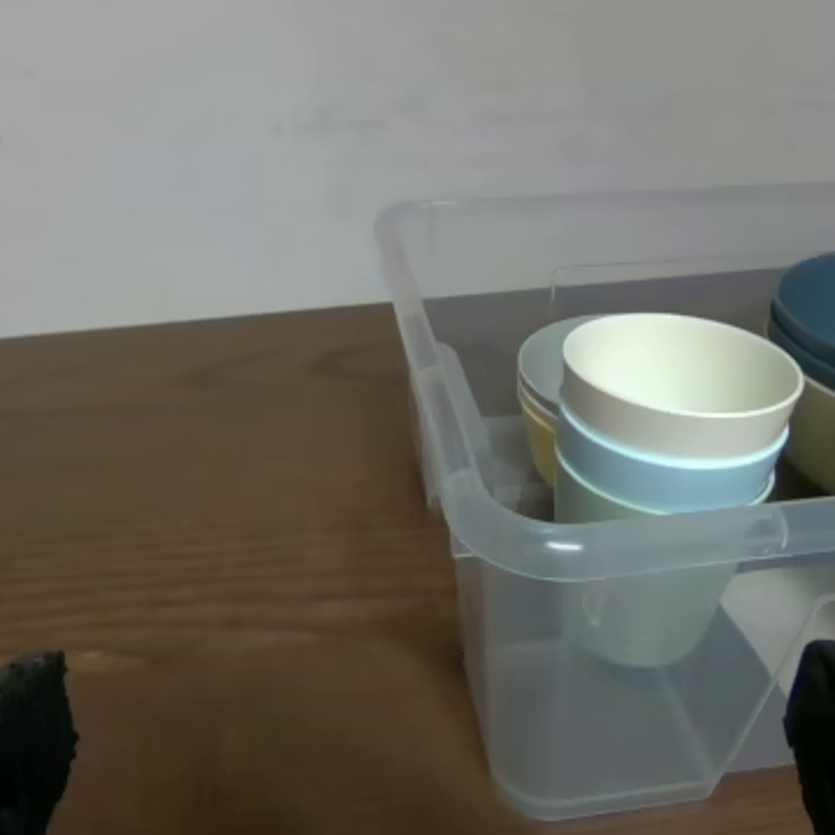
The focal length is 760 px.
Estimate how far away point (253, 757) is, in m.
0.28
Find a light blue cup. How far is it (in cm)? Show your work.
Position in the image: (655, 483)
Edge pixels: (562, 457), (770, 476)
Size in the image = sqrt((770 - 562)**2 + (476 - 457)**2) = 209 px
Physical size ~ 6.5 cm
Depth = focal length * physical size / size in the image = 760 * 6.5 / 209 = 23.6 cm
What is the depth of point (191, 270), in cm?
57.5
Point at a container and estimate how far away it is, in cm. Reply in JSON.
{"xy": [613, 738], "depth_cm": 23.1}
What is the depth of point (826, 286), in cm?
40.0
